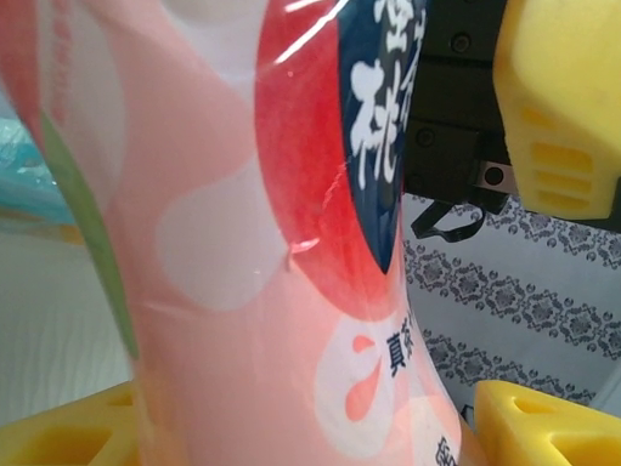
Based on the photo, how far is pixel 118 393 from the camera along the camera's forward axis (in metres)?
0.083

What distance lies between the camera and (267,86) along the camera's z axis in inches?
1.95

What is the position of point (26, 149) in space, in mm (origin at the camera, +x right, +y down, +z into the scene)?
(-322, -94, 549)

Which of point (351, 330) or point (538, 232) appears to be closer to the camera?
point (351, 330)

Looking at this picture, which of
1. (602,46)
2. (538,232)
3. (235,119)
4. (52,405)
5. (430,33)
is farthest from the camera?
(538,232)

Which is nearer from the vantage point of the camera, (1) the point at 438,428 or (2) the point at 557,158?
(1) the point at 438,428

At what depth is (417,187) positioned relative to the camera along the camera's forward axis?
160 millimetres

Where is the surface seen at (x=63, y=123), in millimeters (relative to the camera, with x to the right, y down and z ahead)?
(-24, -11, 46)

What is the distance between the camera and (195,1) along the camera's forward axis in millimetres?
47

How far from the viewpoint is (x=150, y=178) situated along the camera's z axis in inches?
1.86

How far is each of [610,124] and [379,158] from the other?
43 millimetres

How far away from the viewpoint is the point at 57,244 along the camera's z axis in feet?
1.243

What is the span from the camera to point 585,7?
70 mm

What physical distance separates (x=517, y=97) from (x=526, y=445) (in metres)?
0.053

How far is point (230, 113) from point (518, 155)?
0.067m

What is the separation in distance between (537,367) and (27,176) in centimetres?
73.3

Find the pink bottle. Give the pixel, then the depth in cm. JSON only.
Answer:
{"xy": [252, 299], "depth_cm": 5.0}

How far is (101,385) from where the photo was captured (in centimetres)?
46.1
